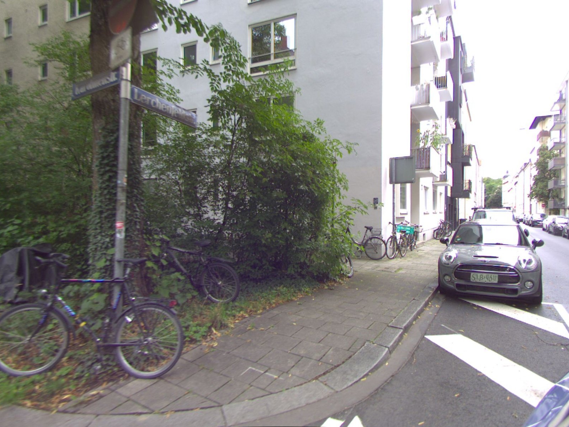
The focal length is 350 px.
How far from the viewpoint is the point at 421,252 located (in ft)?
43.0

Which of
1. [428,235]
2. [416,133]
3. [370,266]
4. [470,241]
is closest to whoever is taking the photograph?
[470,241]

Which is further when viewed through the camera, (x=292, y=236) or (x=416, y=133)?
(x=416, y=133)

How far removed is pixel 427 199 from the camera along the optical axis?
19742mm

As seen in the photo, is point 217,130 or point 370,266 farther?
point 370,266

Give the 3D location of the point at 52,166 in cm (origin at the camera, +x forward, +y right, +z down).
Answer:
(554, -366, -71)

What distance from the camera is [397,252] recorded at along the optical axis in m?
11.1

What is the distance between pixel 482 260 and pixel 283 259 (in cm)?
360

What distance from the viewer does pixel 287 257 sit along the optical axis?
7.45 metres

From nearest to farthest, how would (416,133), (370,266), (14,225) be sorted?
1. (14,225)
2. (370,266)
3. (416,133)

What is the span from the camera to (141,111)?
4.36 metres

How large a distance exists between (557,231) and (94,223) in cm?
3353

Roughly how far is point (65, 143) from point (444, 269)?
7114mm

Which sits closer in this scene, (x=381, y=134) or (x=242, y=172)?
(x=242, y=172)

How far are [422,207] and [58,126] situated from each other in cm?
1536

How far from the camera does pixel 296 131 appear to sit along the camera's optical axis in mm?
7255

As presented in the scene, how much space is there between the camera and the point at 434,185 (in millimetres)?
20869

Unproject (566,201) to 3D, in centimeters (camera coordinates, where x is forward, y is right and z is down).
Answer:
(4734, 3770, -159)

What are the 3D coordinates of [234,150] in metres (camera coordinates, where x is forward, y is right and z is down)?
(7.44, -1.06, -1.27)

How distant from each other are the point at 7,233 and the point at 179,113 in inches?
134

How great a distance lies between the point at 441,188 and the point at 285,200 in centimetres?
1917

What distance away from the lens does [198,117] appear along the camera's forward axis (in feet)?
14.6

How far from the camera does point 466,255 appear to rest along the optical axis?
21.4 feet
